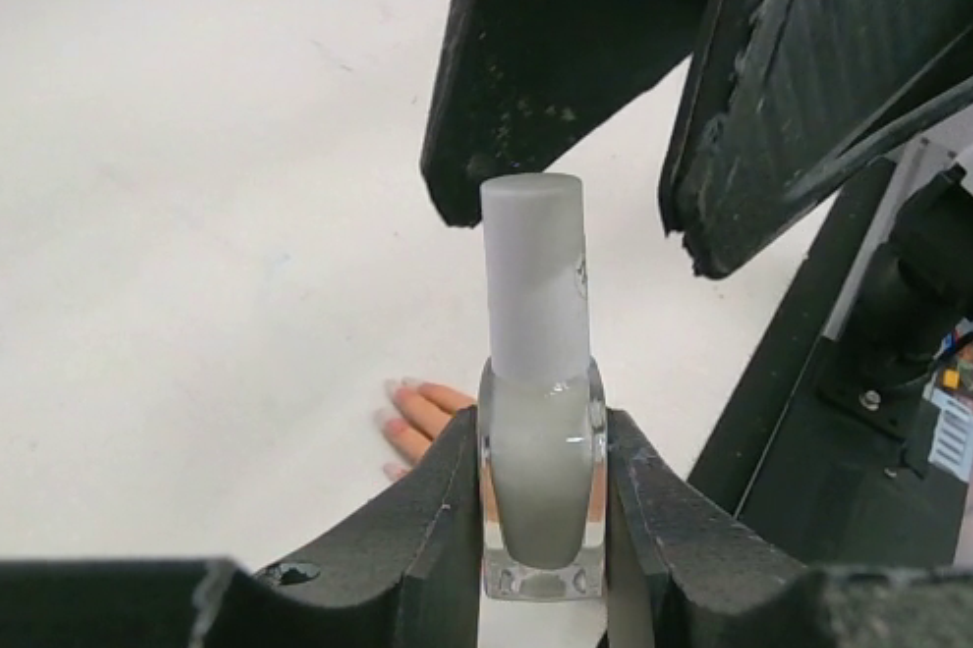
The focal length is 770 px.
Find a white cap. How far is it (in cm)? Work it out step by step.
Location: (531, 211)
Edge pixels: (530, 174), (541, 384)
Apparent size = sqrt((541 - 530)**2 + (384 - 174)**2) = 210 px
Real size ~ 3.2 cm
Depth = focal length * real size / apparent size = 770 * 3.2 / 210 = 11.7 cm
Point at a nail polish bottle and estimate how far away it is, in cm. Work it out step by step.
Location: (539, 403)
Edge pixels: (480, 387), (600, 387)
Apparent size = 600 - 480 = 120 px
Real size ~ 1.9 cm
Depth = focal length * real size / apparent size = 770 * 1.9 / 120 = 12.2 cm
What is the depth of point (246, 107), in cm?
60.0
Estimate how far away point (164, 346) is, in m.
0.455
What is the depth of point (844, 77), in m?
0.086
